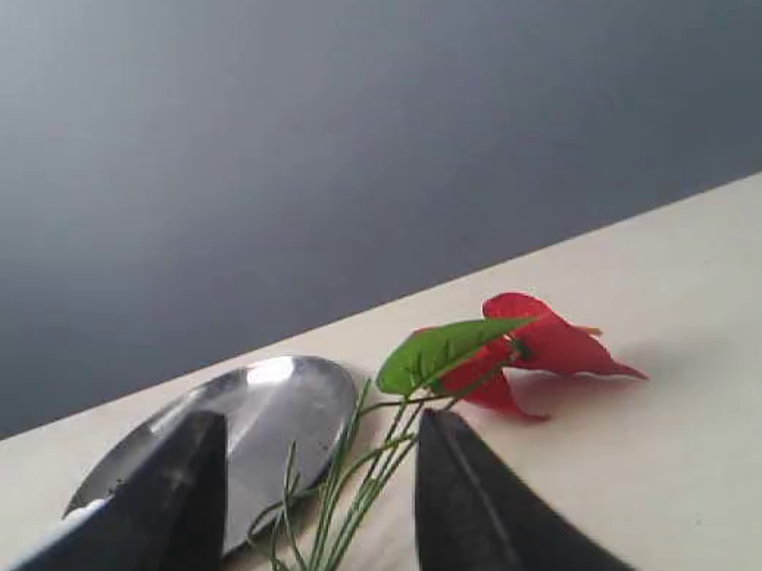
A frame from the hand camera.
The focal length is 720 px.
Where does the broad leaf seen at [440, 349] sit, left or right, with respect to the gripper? Right
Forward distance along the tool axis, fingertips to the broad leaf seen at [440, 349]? 298 millimeters
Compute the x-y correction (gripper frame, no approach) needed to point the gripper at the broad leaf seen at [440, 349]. 74 millimeters right / 130 millimeters down
